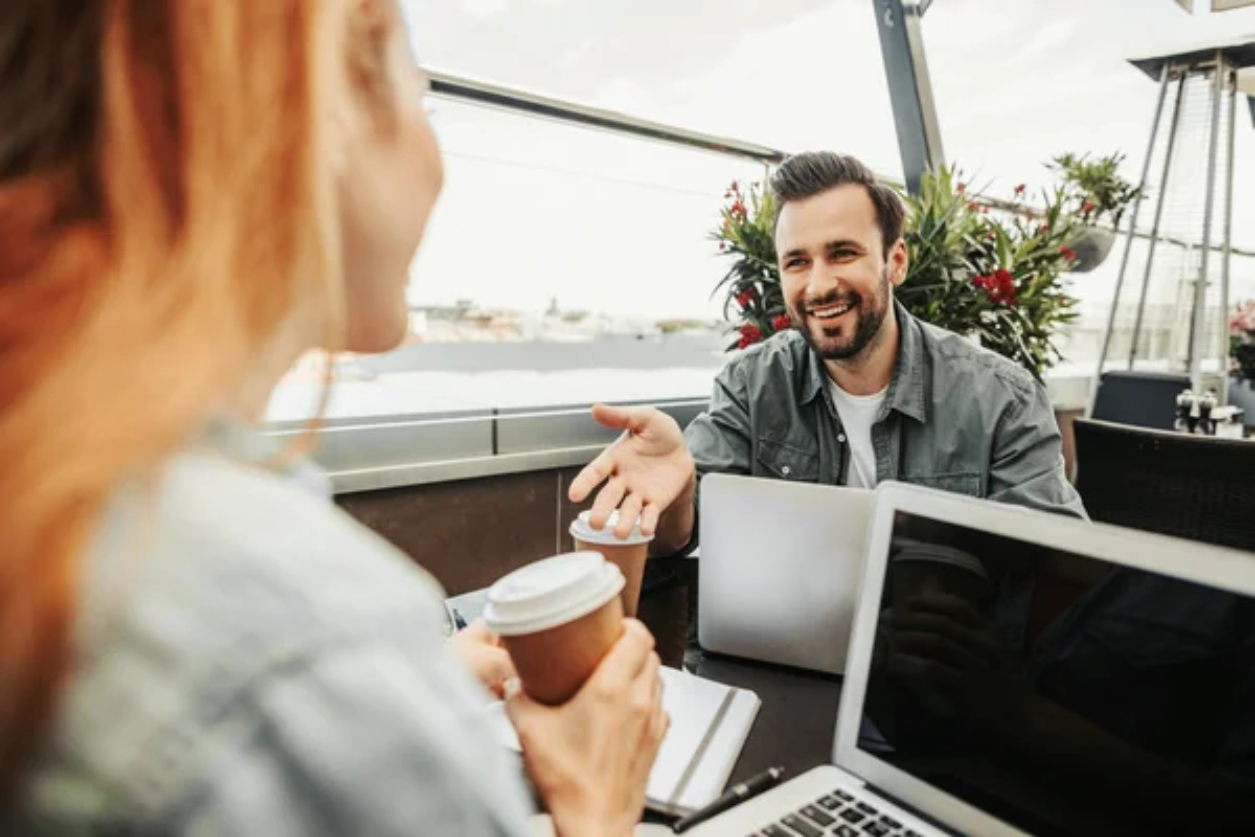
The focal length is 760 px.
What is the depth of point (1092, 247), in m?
3.37
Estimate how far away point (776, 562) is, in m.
1.06
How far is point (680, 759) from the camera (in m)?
0.87
